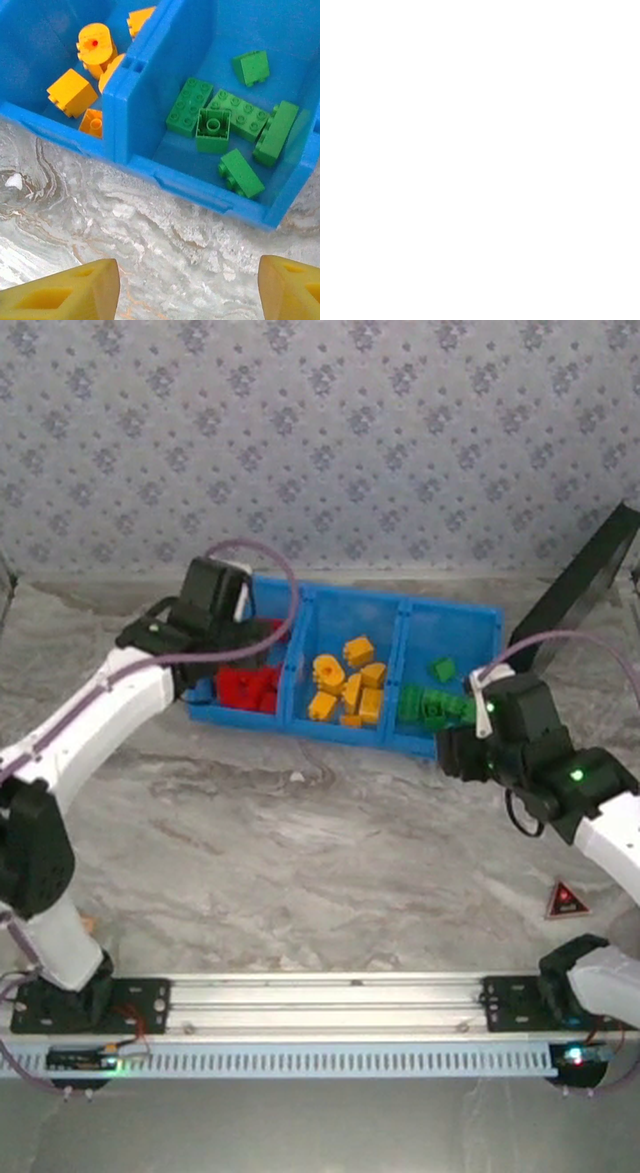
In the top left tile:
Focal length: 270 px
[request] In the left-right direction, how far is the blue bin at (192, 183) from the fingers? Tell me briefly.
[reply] For the blue bin at (192, 183): 0.5 cm right.
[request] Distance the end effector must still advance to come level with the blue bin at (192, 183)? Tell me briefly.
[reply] Roughly 14.1 cm ahead of the tips.
